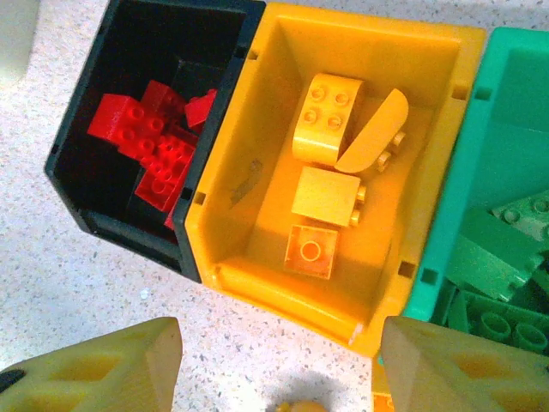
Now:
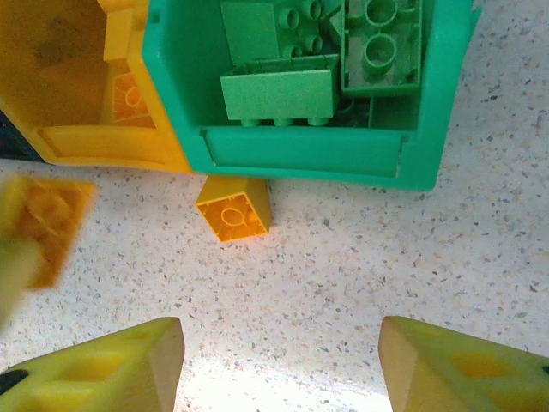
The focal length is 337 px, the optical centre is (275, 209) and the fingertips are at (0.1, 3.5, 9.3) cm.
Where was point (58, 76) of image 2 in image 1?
[236, 212]
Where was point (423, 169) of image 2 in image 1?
out of view
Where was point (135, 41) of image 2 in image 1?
[397, 285]
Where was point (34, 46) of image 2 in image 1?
[234, 190]
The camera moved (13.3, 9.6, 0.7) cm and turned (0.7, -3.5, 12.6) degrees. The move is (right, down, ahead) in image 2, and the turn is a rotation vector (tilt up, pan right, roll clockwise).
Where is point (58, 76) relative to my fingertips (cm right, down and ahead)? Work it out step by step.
Same point in image 1: (236, 212)
Lens distortion: small
With the camera's turn undone = (236, 212) rotated by (-0.7, 3.5, -12.6) degrees = (259, 222)
Shift in x = 259 - 58 = 201 px
Pixels from centre = 259 - 275 = -16 px
Depth = (focal length * move right - pixels from centre * move ahead) / shift = (337 * 13.3 - (-16) * 0.7) / 201 = (4482.1 - (-11.2)) / 201 = 4493.3 / 201 = 22.4 cm
Right of the camera ~ -14.7 cm
Down from the camera ~ -8.9 cm
From the fingertips = (right, down, depth) - fingertips = (-14.7, -8.9, 22.4) - (0.1, 3.5, 9.3) = (-14.8, -12.4, 13.1) cm
Between the fingers? no
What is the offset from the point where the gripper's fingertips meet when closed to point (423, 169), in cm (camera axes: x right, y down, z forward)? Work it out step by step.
Same point in image 1: out of view, so can't triangulate
Estimated depth ~ 13.6 cm
Right of the camera = (x - centre x) * depth / focal length = (423 - 275) * 13.6 / 337 = 6.0 cm
Down from the camera = (y - centre y) * depth / focal length = (169 - 209) * 13.6 / 337 = -1.6 cm
From the fingertips = (right, down, depth) - fingertips = (6.0, -1.6, 13.6) - (0.1, 3.5, 9.3) = (5.9, -5.1, 4.3) cm
Between the fingers? no
